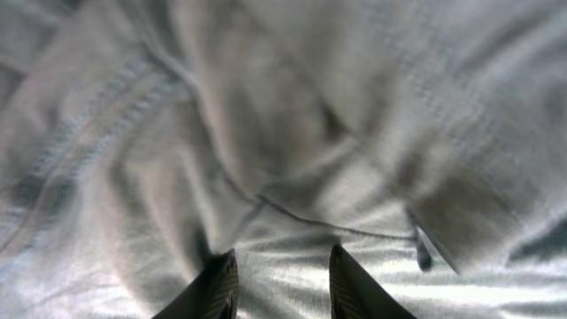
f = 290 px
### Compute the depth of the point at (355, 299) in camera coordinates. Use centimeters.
6.3 cm

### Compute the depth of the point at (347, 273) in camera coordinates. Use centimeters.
7.4 cm

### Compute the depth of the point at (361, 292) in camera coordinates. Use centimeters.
6.4 cm

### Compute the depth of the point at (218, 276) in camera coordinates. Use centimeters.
7.3 cm

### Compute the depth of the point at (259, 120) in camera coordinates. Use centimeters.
8.1 cm

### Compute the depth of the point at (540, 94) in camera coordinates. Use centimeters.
8.2 cm

